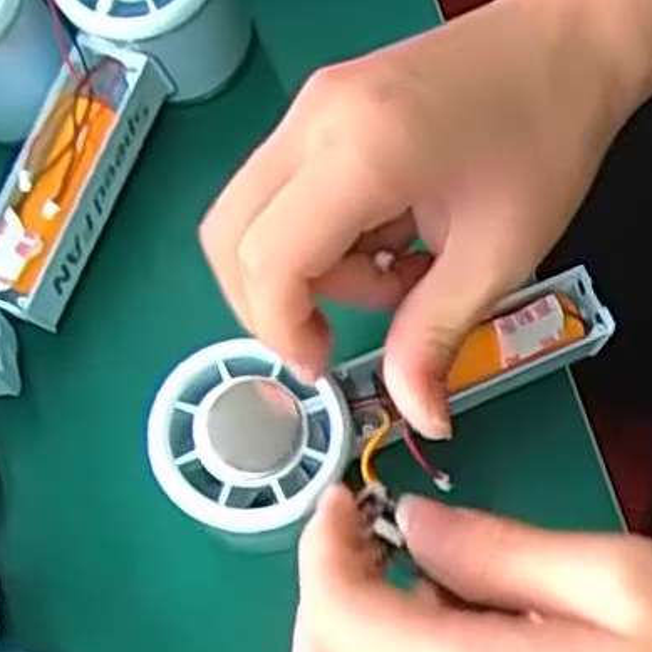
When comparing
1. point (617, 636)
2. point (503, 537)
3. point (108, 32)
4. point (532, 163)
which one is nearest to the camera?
point (617, 636)

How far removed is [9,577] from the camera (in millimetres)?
348

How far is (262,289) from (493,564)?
0.091 meters

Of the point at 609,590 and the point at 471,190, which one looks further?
the point at 471,190

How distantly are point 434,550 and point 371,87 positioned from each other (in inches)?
4.61

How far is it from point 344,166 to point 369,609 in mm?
107

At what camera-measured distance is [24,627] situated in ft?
1.126

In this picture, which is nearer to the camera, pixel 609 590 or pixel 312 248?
pixel 609 590

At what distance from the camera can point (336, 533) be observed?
244 millimetres

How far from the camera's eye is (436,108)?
25.6cm

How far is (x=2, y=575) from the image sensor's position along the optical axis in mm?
348

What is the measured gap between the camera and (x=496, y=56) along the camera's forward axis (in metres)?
0.269

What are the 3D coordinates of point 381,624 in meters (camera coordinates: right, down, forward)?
(0.012, 0.068, 0.221)

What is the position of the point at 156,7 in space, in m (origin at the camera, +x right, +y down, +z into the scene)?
(-0.054, -0.103, 0.349)

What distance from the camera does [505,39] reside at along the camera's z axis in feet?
0.901

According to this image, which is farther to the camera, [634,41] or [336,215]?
[634,41]

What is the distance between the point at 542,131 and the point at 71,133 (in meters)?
0.173

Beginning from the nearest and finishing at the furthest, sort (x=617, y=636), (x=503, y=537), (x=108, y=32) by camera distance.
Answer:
(x=617, y=636) → (x=503, y=537) → (x=108, y=32)

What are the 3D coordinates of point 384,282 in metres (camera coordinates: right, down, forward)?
(0.018, -0.013, 0.302)

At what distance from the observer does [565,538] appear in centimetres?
23.5

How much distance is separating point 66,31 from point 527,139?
7.02 inches

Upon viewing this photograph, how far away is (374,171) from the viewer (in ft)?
0.826

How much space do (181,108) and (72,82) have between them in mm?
44
